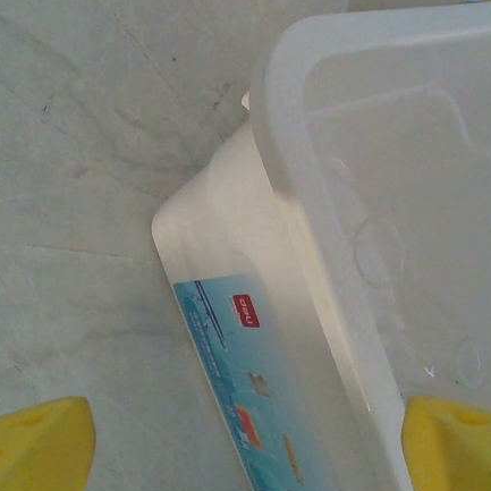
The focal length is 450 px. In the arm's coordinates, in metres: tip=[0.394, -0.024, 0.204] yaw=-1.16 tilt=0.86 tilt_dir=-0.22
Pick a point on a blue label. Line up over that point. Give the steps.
Blue label: pixel (226, 310)
Where the gripper would land: (59, 375)
Offset right in the picture ≈ 0.058 m
Offset up in the picture ≈ 0.033 m
Picture right, in the arm's axes = (cos(yaw), sin(yaw)) = (cos(-1.16), sin(-1.16)) = (0.399, -0.917)
Picture up, in the arm's axes = (-sin(yaw), cos(yaw)) = (0.917, 0.399)
Move = offset right · picture right + offset up · picture up = 0.058 · (0.399, -0.917) + 0.033 · (0.917, 0.399) = (0.053, -0.040) m
New position = tip + move = (0.394, -0.024) + (0.053, -0.040) = (0.447, -0.064) m
Distance to move = √(0.053² + (-0.040)²) = 0.066 m
Lined up before the move (within 0.02 m)? 0.066 ≥ 0.02, so no
